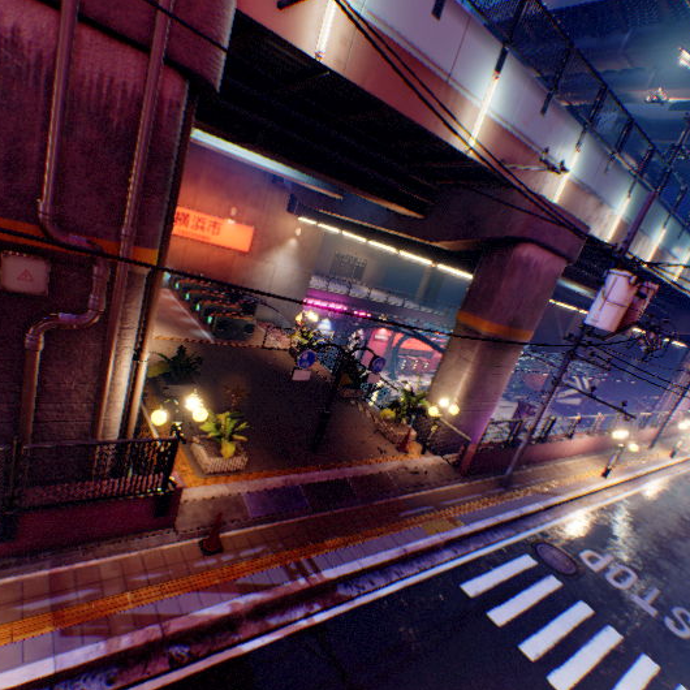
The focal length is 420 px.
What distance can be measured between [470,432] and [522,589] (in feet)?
23.2

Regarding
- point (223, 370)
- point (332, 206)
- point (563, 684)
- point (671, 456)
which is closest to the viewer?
point (563, 684)

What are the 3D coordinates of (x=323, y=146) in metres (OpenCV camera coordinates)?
(-0.68, -6.00, 12.89)

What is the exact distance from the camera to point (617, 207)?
17531 mm

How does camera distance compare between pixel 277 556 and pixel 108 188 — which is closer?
pixel 108 188

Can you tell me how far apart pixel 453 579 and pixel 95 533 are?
7701 millimetres

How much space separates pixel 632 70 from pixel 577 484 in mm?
34422

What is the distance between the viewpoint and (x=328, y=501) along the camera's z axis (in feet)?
34.2

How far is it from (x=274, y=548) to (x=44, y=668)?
407 cm

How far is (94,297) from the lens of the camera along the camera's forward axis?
683 cm

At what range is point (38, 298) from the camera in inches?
262

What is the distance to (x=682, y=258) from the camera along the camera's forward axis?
944 inches

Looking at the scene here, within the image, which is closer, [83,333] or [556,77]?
[83,333]

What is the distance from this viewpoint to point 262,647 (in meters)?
6.65

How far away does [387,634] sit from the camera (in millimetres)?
7651

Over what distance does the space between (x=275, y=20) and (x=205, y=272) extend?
1930cm

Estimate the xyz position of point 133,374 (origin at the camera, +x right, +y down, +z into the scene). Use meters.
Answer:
(-4.64, 0.66, 8.98)

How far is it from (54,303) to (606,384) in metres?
57.8

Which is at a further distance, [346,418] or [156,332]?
[156,332]

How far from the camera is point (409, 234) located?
54.9ft

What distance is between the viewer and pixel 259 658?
6.47 m

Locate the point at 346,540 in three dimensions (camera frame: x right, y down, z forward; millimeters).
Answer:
(31, 4509, 9387)

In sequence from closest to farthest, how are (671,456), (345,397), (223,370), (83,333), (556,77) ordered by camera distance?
(83,333)
(556,77)
(223,370)
(345,397)
(671,456)
